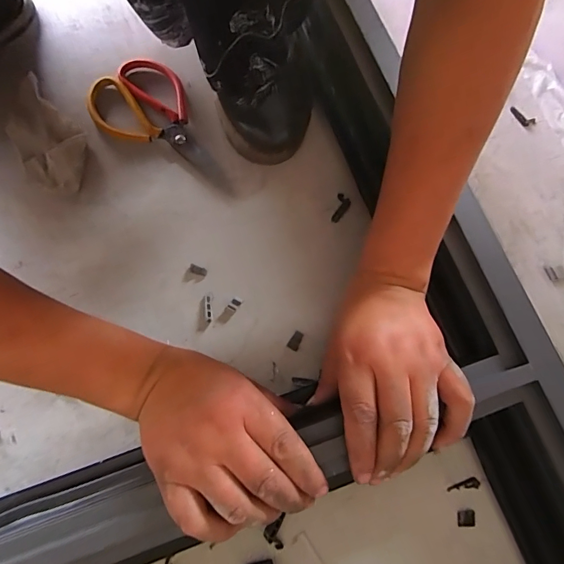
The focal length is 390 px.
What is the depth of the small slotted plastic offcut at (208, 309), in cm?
36.9
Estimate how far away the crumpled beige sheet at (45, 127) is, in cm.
41.0
